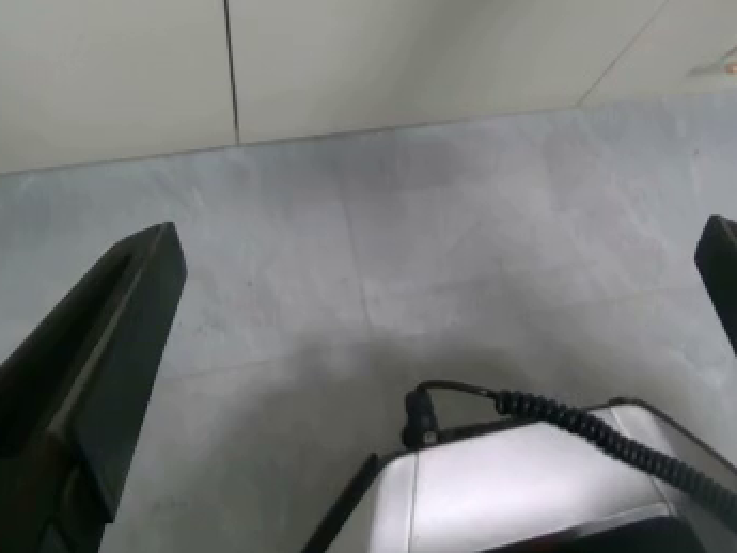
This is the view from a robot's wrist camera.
From this vantage point, how far off is the grey floor @ (417, 246)? (Unit: mm) The camera is 883 millimeters from the grey floor @ (417, 246).
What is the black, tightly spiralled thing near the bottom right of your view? It is a coiled cable.
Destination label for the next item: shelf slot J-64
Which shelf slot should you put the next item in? The next item should go in shelf slot J-64.
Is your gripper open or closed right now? My gripper is open.
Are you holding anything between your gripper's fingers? No, there is nothing held between my gripper's fingers.
